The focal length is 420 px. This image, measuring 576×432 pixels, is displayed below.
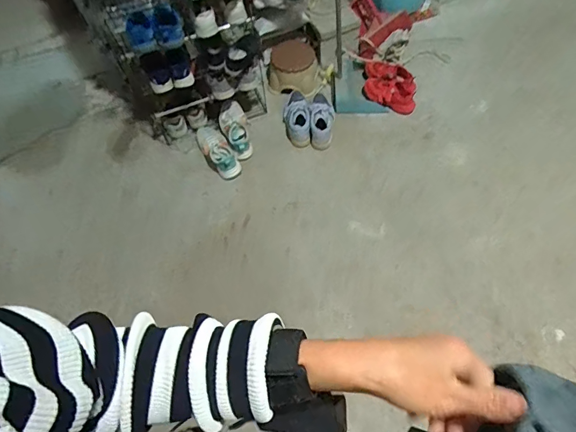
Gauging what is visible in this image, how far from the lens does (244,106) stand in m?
1.830

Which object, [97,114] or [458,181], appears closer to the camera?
[458,181]

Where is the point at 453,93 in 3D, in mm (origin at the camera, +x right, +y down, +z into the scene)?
(734, -545, 1823)

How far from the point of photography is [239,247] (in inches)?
62.22

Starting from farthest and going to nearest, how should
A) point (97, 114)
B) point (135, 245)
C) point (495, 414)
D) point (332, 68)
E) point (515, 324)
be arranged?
point (97, 114) > point (332, 68) > point (135, 245) > point (515, 324) > point (495, 414)

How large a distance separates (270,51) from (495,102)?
1021 mm

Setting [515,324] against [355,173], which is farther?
[355,173]

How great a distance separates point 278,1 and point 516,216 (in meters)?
1.244

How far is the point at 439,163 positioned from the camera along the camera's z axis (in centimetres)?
166.2

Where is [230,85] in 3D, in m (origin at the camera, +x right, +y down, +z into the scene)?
(-0.222, -0.511, 1.666)

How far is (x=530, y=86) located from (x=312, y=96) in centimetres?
98.6

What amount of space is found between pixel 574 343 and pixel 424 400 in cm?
128.7

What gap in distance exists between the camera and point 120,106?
6.551ft

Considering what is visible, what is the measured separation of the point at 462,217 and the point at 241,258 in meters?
0.832

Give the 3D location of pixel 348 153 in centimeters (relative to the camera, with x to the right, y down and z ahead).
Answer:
(25.2, -25.5, 171.6)

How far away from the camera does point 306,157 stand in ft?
5.701

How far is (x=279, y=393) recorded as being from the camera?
0.308 metres

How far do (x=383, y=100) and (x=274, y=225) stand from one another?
736 mm

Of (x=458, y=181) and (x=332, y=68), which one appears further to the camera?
(x=332, y=68)

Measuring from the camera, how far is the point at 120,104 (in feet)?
6.563

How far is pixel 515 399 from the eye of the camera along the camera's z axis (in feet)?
0.912

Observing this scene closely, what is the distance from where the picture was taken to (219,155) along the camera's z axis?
1686 millimetres

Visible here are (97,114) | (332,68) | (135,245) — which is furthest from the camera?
(97,114)
